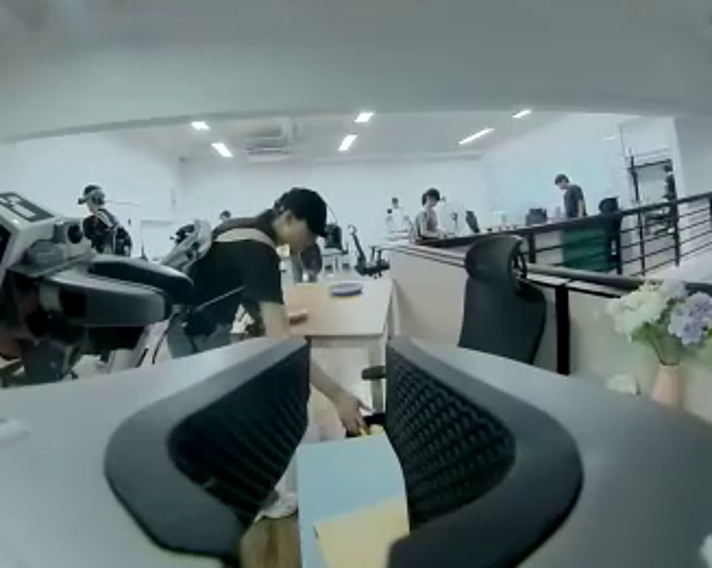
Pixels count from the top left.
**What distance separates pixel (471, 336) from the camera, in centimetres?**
123.7 cm

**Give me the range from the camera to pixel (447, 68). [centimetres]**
225.1 cm

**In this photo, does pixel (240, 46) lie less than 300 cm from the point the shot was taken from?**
Yes

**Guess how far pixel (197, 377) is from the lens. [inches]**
2.9 in

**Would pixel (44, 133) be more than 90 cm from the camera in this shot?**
Yes

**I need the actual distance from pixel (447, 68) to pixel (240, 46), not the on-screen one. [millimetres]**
1726 mm

